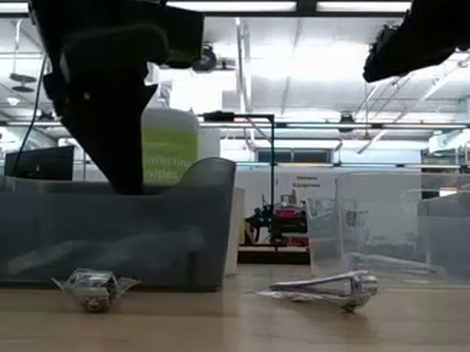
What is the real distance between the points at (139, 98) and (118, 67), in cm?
6.2
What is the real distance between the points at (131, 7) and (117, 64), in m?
0.086
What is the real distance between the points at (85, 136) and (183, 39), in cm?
9.7
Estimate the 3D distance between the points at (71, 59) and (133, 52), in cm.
3.2
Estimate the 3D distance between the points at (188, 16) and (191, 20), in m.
0.003
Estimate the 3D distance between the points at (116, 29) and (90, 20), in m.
0.069
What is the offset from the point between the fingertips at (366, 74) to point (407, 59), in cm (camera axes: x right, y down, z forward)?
2.6, -0.4, -3.2
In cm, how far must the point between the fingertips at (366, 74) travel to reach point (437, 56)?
7.0
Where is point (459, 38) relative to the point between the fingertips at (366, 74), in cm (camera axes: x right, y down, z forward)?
5.6, -1.3, -6.3
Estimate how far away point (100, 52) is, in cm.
24.2
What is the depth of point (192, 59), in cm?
35.9
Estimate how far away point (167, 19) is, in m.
0.324
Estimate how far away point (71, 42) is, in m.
0.236
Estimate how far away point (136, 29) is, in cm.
24.8
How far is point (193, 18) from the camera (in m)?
0.332
